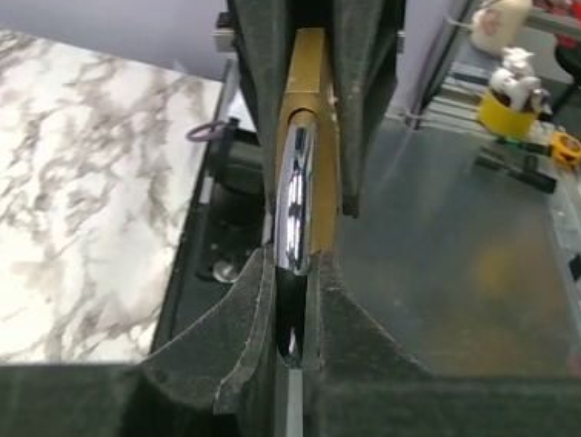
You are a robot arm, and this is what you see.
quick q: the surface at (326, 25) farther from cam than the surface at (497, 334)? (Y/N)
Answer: N
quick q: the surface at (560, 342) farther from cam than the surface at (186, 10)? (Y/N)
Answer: N
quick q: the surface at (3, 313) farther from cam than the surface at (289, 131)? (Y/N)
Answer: Y
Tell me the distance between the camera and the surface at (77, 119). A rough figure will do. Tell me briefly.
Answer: Depth: 78 cm.
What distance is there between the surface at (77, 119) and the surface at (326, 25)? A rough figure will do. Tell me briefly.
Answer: The distance is about 62 cm.
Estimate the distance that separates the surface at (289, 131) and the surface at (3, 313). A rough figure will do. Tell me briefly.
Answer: The distance is about 52 cm.
